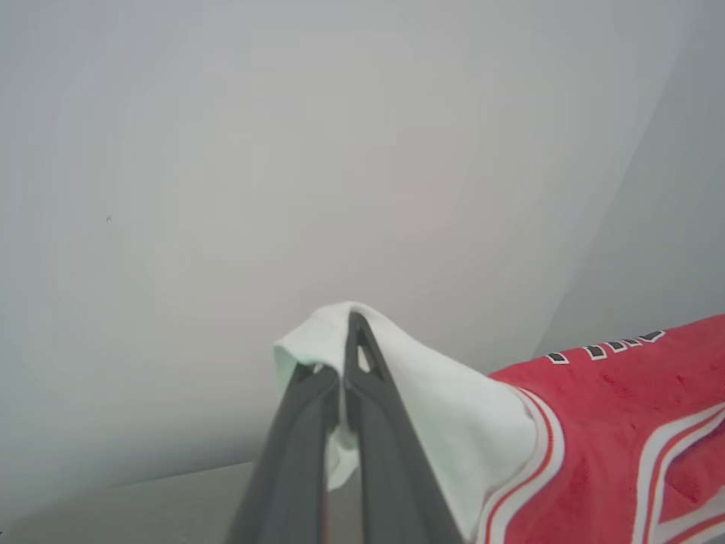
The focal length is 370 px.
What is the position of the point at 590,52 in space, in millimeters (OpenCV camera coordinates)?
(287, -275, 459)

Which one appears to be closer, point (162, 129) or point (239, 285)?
point (162, 129)

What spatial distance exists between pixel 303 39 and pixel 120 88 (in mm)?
189

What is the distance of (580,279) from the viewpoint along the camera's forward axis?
2.285 ft

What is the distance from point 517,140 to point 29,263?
62.8cm

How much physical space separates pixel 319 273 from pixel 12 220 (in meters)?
0.36

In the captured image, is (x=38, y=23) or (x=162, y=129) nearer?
(x=38, y=23)

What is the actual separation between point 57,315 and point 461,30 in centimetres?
59.5

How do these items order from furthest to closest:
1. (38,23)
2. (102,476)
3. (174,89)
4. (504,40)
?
1. (102,476)
2. (504,40)
3. (174,89)
4. (38,23)

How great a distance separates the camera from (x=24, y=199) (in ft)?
1.25

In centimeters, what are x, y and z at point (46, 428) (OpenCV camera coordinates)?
(-41.9, 20.8, 46.9)

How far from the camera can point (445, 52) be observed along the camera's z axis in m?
0.41

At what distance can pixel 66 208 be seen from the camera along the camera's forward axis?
0.40m

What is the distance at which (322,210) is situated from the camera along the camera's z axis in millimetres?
479

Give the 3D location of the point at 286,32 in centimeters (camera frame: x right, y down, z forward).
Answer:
(-7.6, -24.1, 36.1)

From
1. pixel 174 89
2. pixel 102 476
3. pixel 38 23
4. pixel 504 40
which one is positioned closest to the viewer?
pixel 38 23

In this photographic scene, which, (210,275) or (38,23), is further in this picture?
(210,275)

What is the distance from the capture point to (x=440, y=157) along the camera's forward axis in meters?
0.48

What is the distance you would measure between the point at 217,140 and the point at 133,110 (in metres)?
0.09

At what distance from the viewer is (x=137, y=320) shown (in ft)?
1.65

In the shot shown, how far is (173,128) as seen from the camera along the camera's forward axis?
38.0 centimetres

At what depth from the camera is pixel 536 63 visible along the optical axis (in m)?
0.45

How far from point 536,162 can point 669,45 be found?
0.23 meters
